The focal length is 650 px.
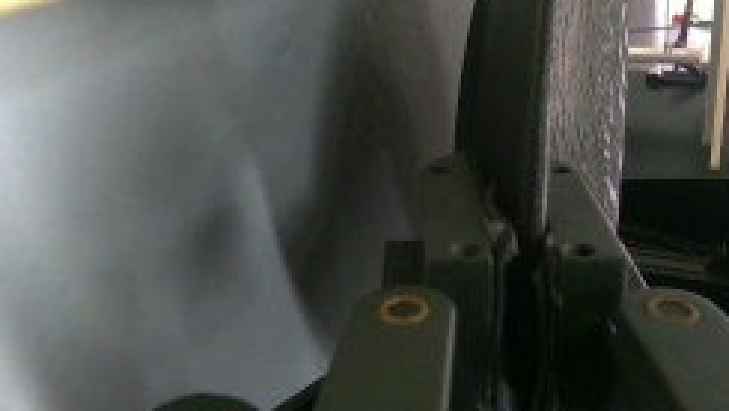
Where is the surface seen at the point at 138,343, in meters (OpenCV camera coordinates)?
(-0.037, 0.023, 0.112)

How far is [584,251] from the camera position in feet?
0.26

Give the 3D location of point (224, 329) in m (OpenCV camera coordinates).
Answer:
(-0.026, 0.024, 0.130)

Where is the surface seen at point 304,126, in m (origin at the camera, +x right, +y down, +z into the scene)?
(-0.012, -0.017, 0.140)

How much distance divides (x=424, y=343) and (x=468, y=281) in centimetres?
1.4

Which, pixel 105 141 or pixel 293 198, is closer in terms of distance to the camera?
pixel 105 141

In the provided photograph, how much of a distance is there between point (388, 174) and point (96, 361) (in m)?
0.09

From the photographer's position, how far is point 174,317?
11.8cm

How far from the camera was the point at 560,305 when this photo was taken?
78mm

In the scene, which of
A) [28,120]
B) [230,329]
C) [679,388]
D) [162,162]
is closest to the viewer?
[679,388]

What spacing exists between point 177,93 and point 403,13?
0.257 feet

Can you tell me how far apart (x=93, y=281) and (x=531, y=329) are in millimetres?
65

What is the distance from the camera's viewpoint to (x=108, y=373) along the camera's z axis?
0.11 m

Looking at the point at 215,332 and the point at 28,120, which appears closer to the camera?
the point at 28,120

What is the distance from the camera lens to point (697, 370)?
0.196 feet

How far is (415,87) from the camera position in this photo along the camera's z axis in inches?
7.08

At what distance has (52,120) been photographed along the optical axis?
9.2 centimetres

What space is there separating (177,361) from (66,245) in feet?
0.11

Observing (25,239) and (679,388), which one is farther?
(25,239)

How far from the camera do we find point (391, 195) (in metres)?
0.18

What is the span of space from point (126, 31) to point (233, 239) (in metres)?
0.04

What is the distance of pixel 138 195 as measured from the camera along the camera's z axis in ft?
0.35

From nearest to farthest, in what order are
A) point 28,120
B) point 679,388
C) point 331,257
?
point 679,388
point 28,120
point 331,257
